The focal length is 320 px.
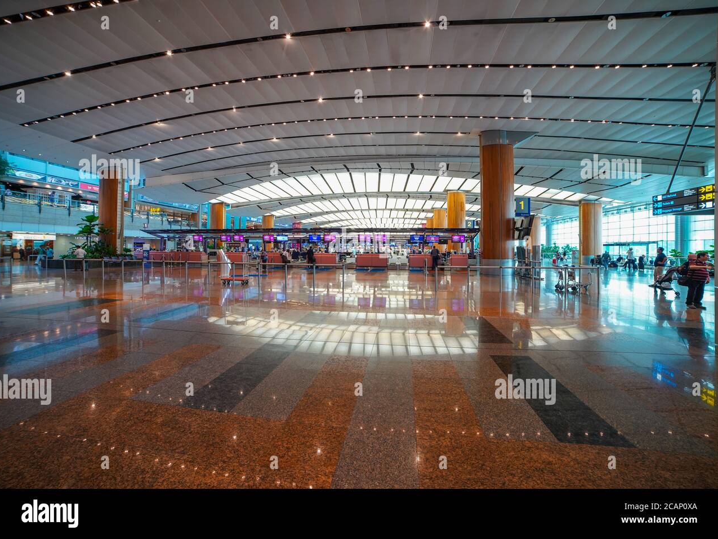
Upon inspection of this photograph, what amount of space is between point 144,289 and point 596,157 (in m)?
25.9

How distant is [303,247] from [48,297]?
87.6 ft

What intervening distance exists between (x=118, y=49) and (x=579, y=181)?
31468 mm

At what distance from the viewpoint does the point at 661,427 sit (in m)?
2.39

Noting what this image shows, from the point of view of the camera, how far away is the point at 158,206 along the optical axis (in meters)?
53.1

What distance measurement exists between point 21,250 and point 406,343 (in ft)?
143

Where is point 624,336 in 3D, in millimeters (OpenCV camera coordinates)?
(4181, 1064, 4984)

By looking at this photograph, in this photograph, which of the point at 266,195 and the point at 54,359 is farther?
the point at 266,195

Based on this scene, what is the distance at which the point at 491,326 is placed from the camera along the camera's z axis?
5667 mm

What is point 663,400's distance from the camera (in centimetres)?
284

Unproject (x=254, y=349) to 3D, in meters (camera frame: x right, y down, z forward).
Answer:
(-1.42, 1.09, 4.28)

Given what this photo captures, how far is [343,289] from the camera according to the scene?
1052cm

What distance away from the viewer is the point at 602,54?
33.2ft

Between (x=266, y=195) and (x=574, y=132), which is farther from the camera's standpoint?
(x=266, y=195)

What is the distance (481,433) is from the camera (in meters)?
2.33

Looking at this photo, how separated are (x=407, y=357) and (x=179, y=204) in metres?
63.0

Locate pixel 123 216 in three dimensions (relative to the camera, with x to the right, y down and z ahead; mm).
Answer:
(-17188, -3820, 22987)

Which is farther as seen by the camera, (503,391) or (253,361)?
(253,361)

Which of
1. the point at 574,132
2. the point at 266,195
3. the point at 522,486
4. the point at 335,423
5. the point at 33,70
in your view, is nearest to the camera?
the point at 522,486

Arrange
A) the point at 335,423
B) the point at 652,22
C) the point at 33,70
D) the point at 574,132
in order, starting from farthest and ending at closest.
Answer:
the point at 574,132 > the point at 33,70 > the point at 652,22 > the point at 335,423

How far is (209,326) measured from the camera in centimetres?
554

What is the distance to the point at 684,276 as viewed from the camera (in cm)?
846

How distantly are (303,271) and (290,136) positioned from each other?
8093 millimetres
